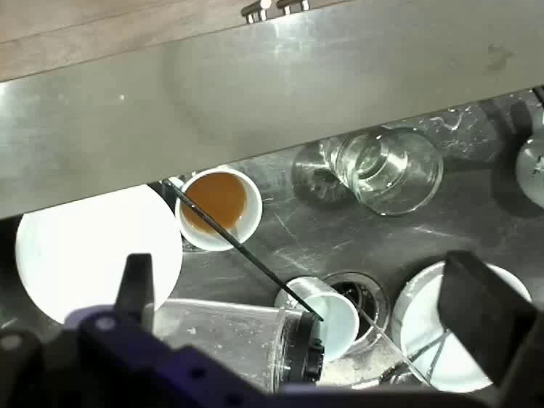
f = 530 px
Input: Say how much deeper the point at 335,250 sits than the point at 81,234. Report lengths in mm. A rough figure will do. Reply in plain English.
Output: By about 161 mm.
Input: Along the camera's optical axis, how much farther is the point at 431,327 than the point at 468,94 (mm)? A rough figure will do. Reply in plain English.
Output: 234 mm, approximately.
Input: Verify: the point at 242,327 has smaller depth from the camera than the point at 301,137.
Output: nope
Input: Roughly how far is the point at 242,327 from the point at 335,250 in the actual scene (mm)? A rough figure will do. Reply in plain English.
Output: About 185 mm.
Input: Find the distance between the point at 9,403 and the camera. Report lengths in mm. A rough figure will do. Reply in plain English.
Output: Its depth is about 86 mm.
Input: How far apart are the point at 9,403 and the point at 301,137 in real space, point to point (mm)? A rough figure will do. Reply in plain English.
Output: About 346 mm apart.
